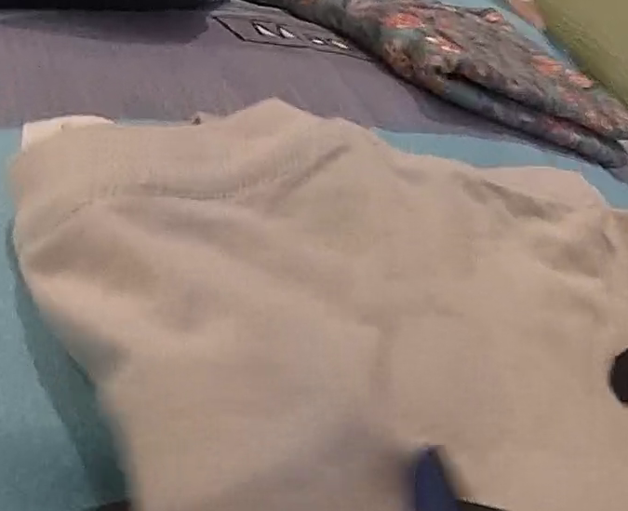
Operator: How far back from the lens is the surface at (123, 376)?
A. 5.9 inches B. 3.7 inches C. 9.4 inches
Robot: B
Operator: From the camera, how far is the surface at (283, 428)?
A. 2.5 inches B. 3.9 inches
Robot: B
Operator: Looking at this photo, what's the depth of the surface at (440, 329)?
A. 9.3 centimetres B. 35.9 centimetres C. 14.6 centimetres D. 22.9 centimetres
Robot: C
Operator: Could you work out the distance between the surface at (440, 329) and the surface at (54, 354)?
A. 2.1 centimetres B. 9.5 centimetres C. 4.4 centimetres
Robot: B
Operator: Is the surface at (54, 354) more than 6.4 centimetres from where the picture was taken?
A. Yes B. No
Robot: A
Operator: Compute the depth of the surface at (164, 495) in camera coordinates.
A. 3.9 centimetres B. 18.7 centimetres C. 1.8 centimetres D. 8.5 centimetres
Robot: D
